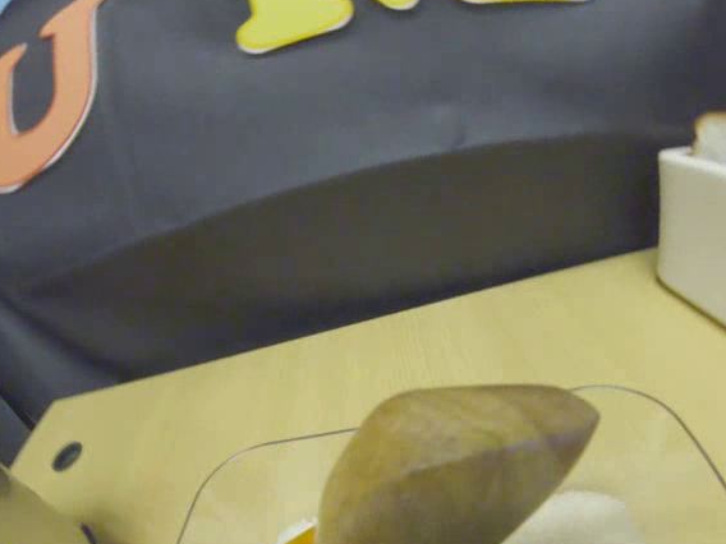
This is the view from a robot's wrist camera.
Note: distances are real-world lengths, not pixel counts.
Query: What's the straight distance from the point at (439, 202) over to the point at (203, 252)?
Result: The distance from the point at (439, 202) to the point at (203, 252) is 27.2 centimetres.
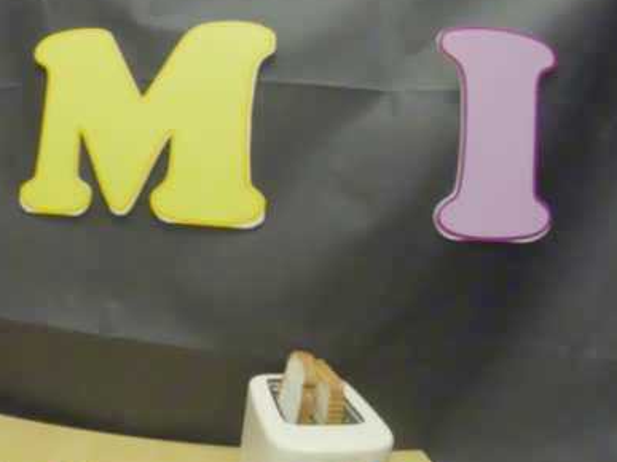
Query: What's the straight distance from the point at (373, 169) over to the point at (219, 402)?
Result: The distance from the point at (373, 169) to the point at (219, 402) is 40.0 centimetres.
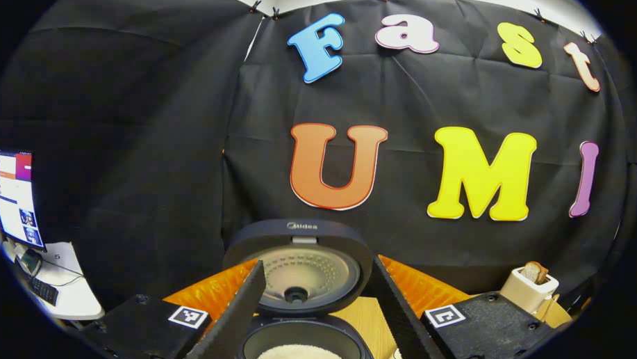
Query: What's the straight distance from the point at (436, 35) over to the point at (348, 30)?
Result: The distance from the point at (436, 35) to the point at (348, 30) is 33.6 centimetres.
